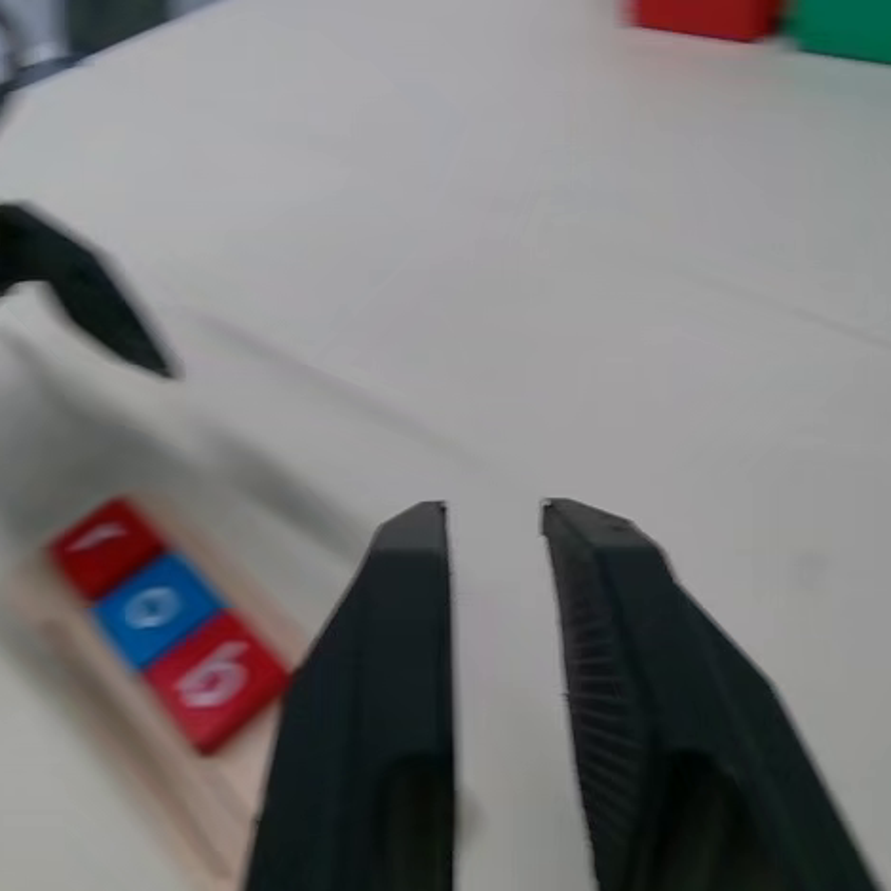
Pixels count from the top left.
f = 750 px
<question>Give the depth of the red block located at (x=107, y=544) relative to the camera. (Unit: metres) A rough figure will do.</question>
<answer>about 0.25m</answer>
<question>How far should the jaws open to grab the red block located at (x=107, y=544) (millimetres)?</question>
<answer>about 30mm</answer>
